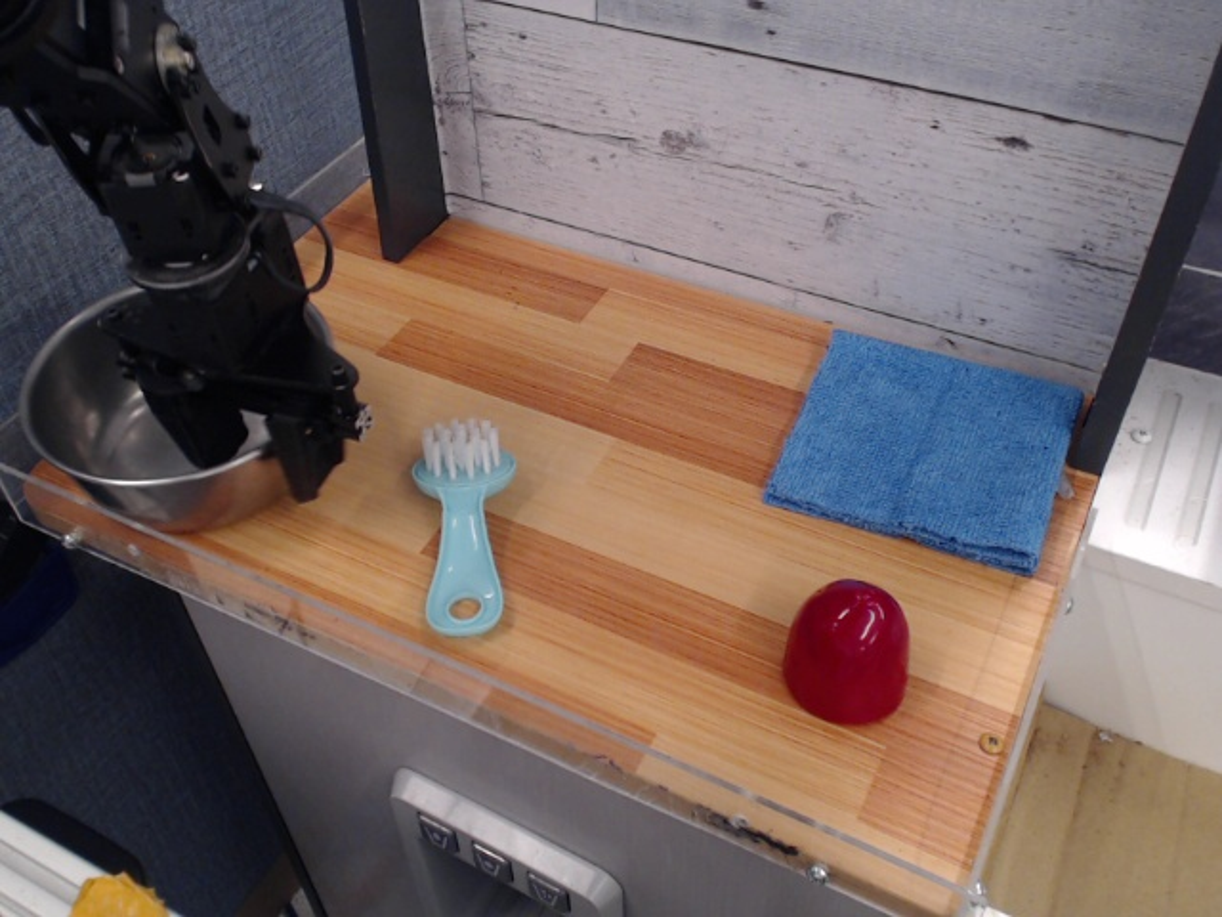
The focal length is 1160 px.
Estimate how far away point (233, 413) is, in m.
0.461
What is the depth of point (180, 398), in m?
0.423
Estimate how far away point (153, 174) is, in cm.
34.1
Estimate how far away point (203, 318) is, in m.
0.380
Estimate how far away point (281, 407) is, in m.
0.407
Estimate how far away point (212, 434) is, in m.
0.451
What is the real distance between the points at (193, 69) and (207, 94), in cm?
1.3
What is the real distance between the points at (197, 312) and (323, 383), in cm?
4.6
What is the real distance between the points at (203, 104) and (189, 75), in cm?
0.8
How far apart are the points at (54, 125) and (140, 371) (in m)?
0.112
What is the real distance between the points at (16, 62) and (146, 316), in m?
0.158
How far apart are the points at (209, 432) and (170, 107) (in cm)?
15.7
